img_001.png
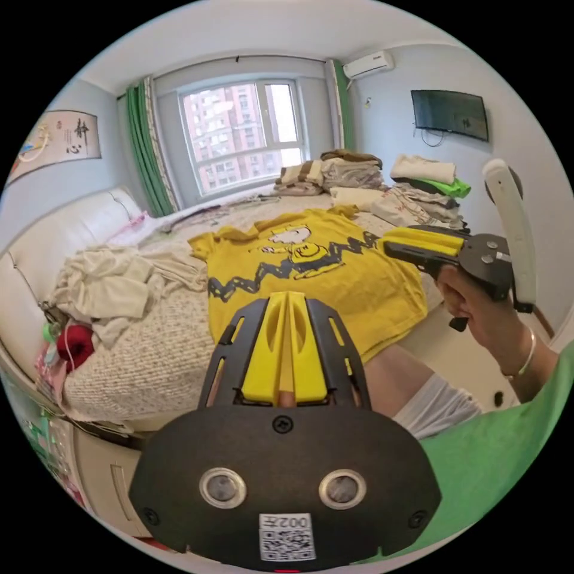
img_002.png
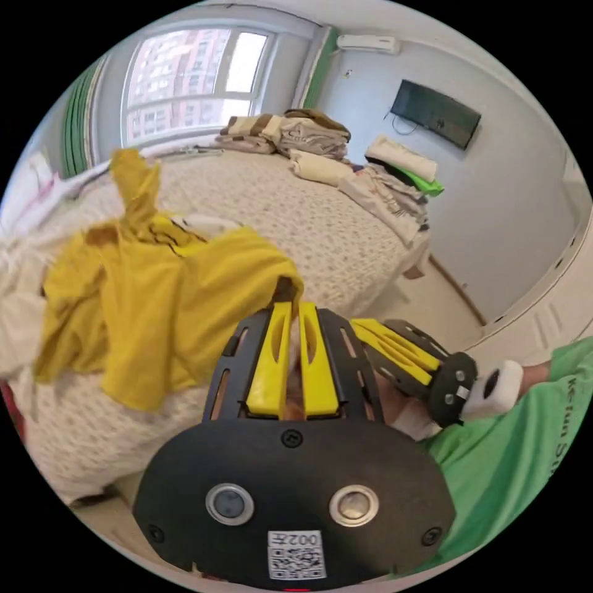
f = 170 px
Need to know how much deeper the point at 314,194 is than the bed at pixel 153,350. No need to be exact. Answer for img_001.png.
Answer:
0.89 meters
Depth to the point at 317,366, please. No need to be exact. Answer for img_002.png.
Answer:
0.08 meters
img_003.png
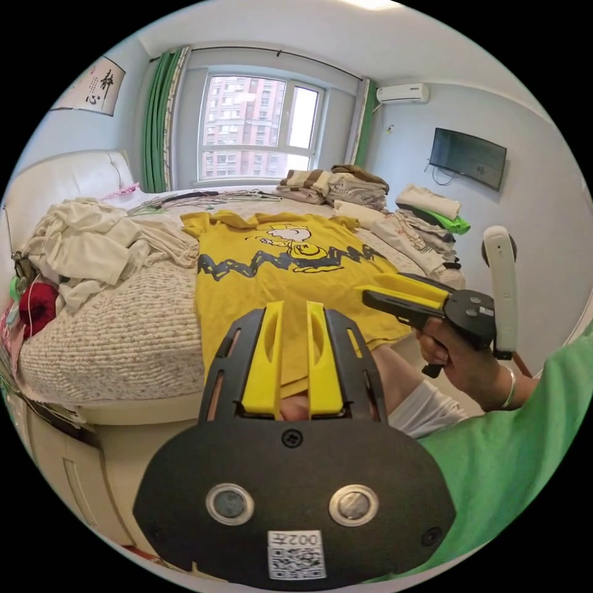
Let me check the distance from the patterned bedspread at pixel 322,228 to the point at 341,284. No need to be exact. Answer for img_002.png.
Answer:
0.18 meters
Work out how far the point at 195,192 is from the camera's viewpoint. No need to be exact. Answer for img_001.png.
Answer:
2.42 meters
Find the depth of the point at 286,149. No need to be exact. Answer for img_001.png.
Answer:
2.66 meters
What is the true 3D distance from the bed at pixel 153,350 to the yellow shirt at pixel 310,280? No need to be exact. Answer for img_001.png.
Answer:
0.44 meters
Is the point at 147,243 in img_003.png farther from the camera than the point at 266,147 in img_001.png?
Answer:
no
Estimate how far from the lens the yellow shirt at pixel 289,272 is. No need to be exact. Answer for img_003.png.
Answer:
0.43 meters
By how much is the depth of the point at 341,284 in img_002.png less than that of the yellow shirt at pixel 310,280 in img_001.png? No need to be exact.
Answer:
0.07 meters
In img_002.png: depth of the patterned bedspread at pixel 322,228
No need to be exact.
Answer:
0.44 meters
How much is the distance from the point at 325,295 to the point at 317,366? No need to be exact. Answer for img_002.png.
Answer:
0.26 meters
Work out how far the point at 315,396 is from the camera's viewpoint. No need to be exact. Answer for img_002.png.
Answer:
0.06 meters
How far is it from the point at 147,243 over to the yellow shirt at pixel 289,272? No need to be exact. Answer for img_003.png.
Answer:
0.42 meters
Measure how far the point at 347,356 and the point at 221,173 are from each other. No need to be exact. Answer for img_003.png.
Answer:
3.54 meters
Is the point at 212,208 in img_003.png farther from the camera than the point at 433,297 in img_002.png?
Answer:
no
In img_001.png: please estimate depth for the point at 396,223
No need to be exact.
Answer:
0.63 meters
